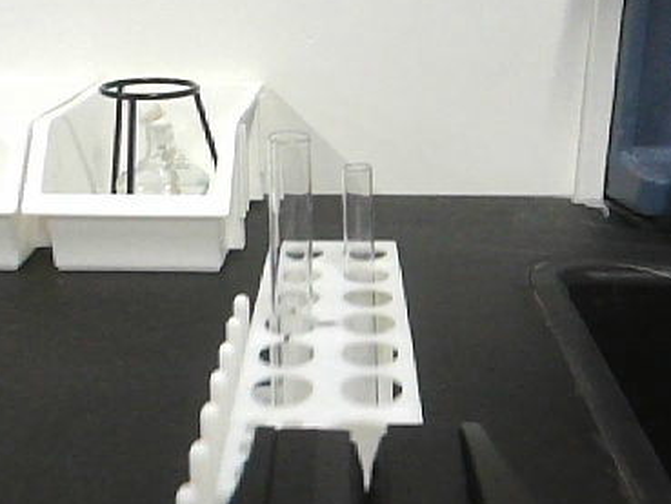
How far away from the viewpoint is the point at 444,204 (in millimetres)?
873

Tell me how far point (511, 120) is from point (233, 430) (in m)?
0.624

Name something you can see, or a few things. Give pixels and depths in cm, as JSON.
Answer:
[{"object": "rack", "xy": [330, 372], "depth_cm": 35.7}]

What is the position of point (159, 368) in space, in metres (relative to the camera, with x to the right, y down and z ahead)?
(-0.109, 0.072, 0.560)

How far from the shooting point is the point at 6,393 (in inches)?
20.99

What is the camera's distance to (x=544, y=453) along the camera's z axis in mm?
474

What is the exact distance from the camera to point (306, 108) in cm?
88.0

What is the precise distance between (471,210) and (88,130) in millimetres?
357

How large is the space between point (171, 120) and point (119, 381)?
0.286m

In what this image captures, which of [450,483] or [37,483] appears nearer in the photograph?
[450,483]

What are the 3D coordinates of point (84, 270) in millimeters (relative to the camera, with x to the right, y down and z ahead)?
(-196, 14, 713)

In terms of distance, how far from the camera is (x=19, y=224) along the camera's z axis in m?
0.704

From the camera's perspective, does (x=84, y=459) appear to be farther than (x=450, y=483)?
Yes

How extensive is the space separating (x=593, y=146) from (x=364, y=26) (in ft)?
0.818

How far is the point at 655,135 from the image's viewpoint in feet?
2.779

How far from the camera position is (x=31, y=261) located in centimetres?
72.9

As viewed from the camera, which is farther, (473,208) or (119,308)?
(473,208)

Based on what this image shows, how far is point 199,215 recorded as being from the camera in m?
0.670
